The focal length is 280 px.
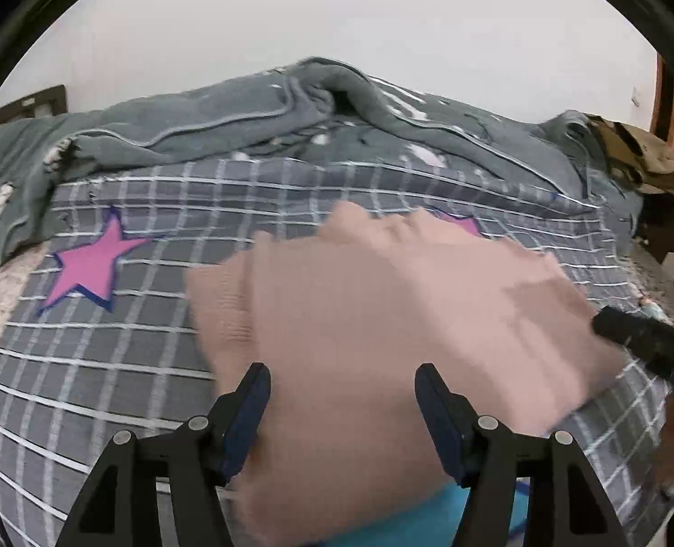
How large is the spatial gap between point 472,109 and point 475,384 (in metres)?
0.712

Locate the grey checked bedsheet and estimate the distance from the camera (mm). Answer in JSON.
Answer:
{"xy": [120, 367], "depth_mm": 142}

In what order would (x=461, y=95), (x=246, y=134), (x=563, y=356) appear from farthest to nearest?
(x=461, y=95), (x=246, y=134), (x=563, y=356)

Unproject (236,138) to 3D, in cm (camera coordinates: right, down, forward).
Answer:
(-13.6, -18.6, 33.1)

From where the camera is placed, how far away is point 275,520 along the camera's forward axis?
0.283ft

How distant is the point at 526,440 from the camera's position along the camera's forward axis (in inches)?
2.37

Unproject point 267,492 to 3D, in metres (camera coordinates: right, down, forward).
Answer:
(-0.032, 0.098, 0.095)

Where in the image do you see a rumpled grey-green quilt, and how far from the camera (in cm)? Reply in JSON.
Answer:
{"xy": [256, 113], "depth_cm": 33.7}

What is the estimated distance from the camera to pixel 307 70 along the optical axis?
12.80 inches

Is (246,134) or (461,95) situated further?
(461,95)

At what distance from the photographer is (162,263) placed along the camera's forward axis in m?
0.230

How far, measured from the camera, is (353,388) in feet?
0.438

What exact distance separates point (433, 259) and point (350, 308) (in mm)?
113

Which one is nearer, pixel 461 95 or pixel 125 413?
pixel 125 413

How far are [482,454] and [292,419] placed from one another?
8.8cm

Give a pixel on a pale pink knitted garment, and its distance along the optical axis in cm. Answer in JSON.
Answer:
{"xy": [393, 322], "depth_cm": 17.6}

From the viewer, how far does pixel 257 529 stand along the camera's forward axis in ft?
0.275

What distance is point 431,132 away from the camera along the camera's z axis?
390 mm

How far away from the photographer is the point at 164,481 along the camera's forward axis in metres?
0.093

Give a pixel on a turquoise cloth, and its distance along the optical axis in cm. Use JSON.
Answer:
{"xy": [393, 530], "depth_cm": 8.6}

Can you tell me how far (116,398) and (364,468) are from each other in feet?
0.515
